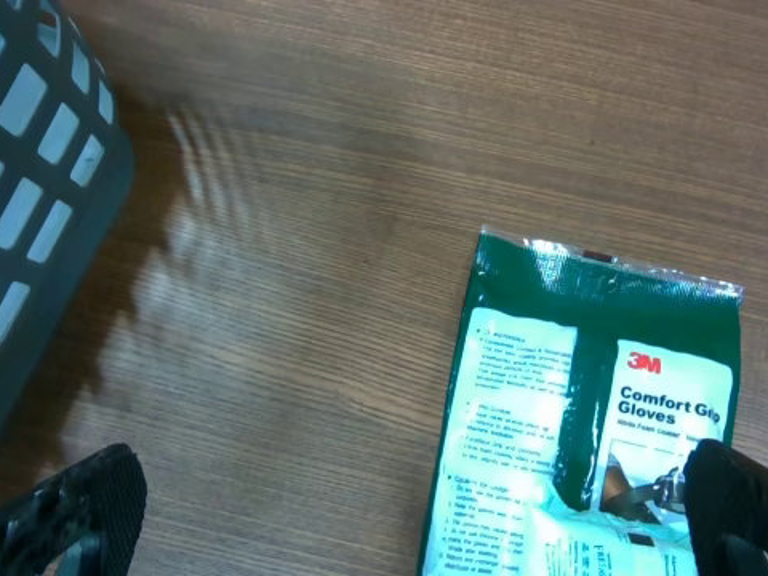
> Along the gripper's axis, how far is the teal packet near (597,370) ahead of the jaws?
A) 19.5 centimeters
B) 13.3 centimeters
B) 13.3 centimeters
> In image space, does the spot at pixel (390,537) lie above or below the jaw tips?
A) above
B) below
B) below
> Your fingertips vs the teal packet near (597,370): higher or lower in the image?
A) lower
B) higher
A) lower
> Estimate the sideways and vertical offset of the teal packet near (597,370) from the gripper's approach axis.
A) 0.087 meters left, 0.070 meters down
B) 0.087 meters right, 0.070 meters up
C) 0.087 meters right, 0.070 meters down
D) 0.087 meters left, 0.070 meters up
C) 0.087 meters right, 0.070 meters down
